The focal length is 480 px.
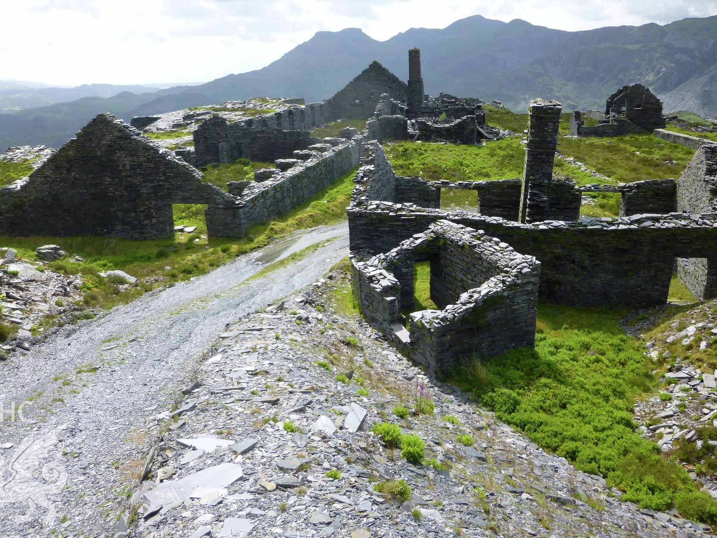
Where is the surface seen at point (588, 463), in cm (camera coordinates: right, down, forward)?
(469, 396, 979)

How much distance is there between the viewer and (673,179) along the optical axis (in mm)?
24183

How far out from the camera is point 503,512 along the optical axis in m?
8.04

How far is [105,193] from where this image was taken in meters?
25.2

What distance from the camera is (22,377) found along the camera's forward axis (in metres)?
12.5

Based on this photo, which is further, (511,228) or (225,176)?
(225,176)

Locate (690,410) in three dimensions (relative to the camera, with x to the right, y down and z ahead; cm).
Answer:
(757, 322, 1087)

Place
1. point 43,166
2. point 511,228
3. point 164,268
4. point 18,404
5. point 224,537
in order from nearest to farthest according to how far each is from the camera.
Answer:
point 224,537
point 18,404
point 511,228
point 164,268
point 43,166

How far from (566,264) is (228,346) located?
1185cm

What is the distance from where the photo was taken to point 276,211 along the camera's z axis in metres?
28.0

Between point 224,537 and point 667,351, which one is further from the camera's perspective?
point 667,351

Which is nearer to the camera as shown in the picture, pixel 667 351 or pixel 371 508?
pixel 371 508

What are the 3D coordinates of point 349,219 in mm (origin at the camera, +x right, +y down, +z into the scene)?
(-339, -1982, 19309)

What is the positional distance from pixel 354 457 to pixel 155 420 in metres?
4.93

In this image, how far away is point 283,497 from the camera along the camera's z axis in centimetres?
692

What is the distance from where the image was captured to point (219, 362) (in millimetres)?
11508

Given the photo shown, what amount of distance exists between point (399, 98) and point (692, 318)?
62.9 m

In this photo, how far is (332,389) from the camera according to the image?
10.4 metres

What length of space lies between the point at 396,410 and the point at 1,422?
8.57 meters

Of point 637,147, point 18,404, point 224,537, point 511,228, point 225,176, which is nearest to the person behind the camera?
point 224,537

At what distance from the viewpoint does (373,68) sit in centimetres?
6932

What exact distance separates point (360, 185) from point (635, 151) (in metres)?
34.6

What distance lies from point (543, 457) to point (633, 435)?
2206 millimetres
